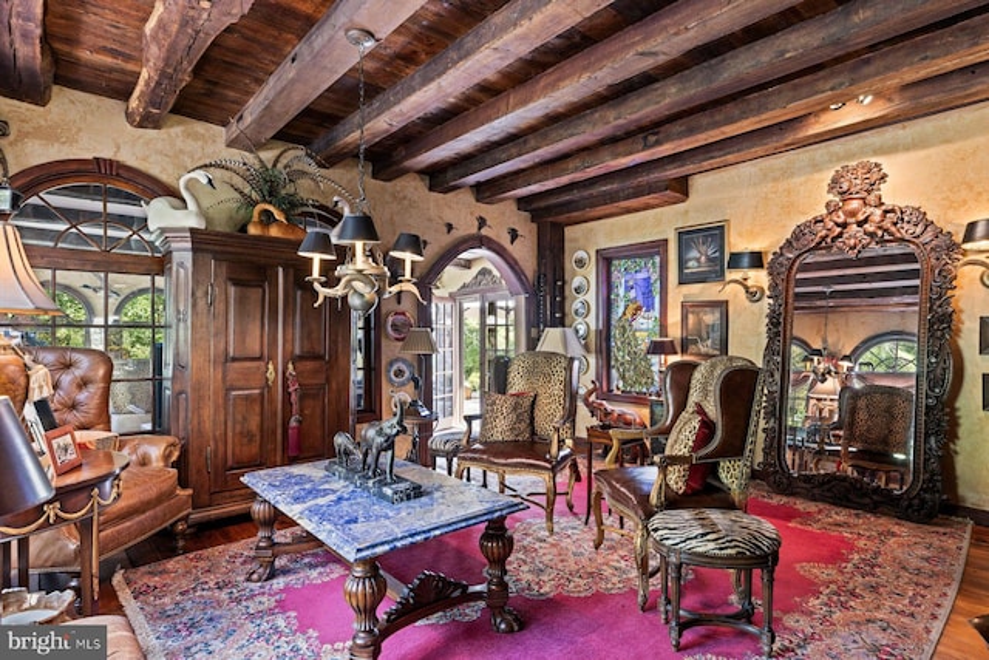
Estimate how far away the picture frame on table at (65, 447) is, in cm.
191.6
